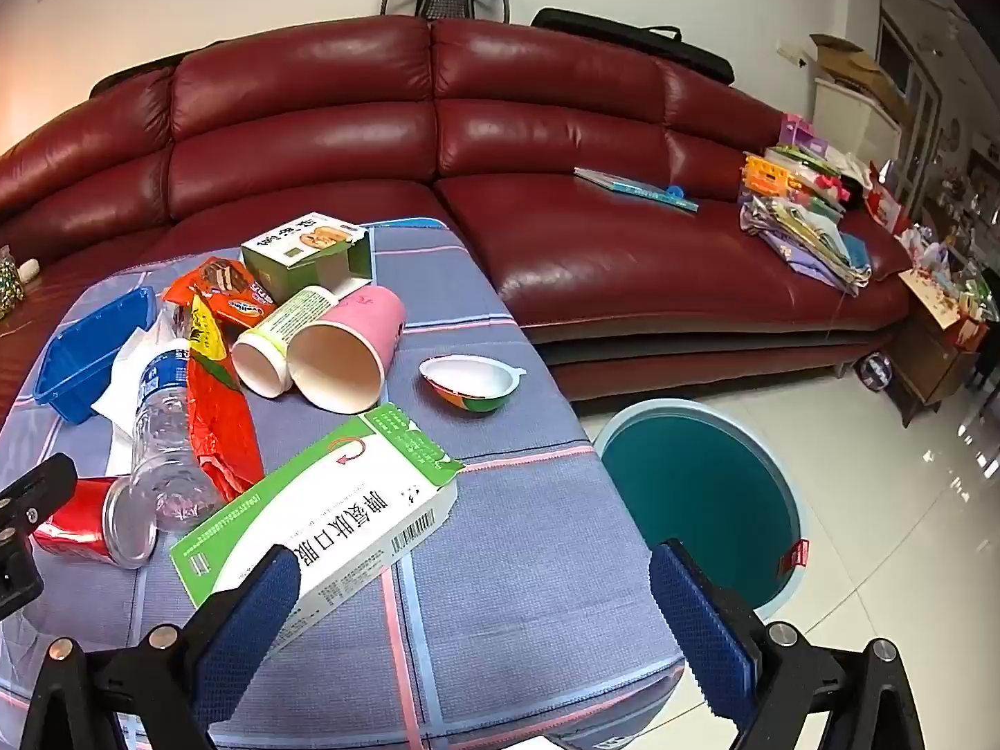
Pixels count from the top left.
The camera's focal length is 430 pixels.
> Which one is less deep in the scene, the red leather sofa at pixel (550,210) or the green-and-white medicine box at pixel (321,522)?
Pretty sure it's the green-and-white medicine box.
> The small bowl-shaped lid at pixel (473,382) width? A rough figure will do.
My estimate is 7 centimetres.
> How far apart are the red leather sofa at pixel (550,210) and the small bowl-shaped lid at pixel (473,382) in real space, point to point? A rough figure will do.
Approximately 62 centimetres.
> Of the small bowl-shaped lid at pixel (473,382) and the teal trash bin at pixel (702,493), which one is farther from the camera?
My answer is the teal trash bin.
